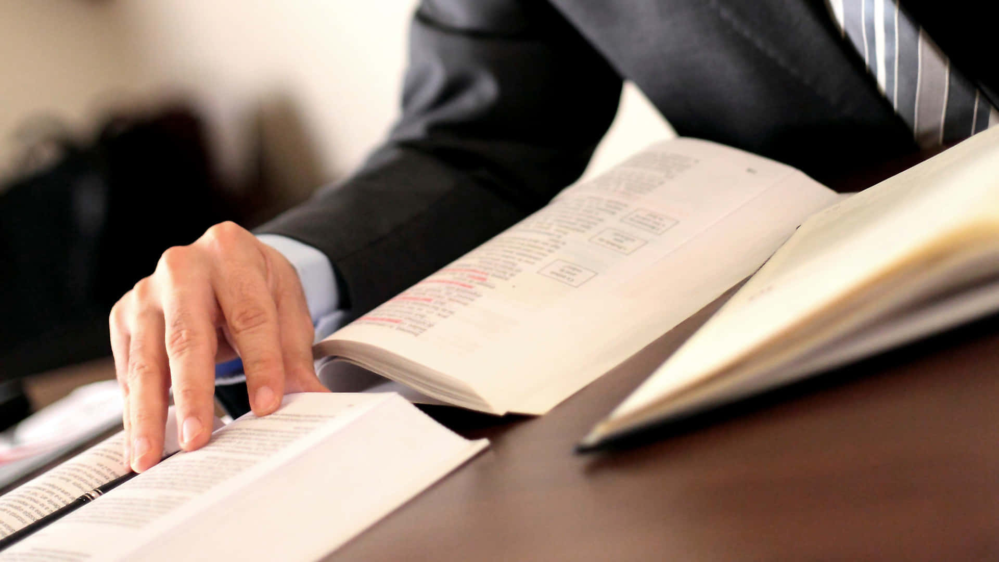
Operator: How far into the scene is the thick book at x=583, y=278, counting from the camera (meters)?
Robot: 0.558 meters.
